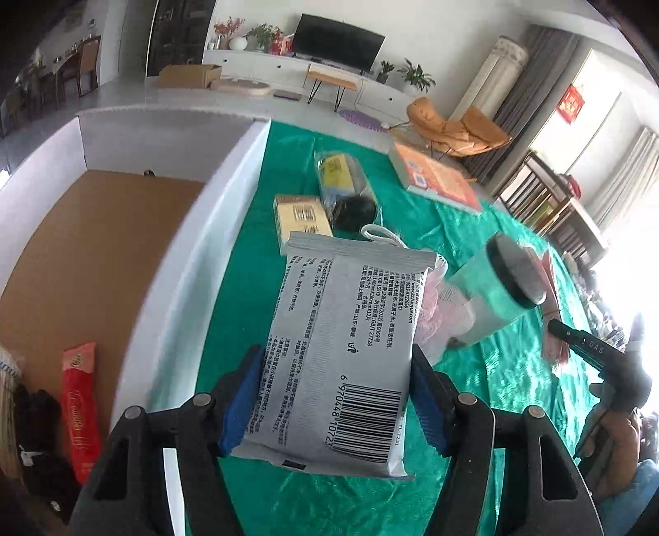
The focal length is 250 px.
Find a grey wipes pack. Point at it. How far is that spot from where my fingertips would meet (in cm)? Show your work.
Where the fingertips would meet: at (331, 351), depth ~ 13.1 cm
Grey wipes pack: at (342, 355), depth ~ 10.0 cm
Forward = object depth - fingertip depth = 10.0 - 13.1 = -3.1 cm
Right of the fingertips ~ 0.4 cm
Down from the fingertips ~ -0.6 cm
Total distance = sqrt(forward**2 + right**2 + down**2) = sqrt((-3.1)**2 + 0.4**2 + (-0.6)**2) = 3.2 cm
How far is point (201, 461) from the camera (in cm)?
4.6
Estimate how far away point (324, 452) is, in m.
0.08
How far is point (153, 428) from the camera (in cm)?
5.7
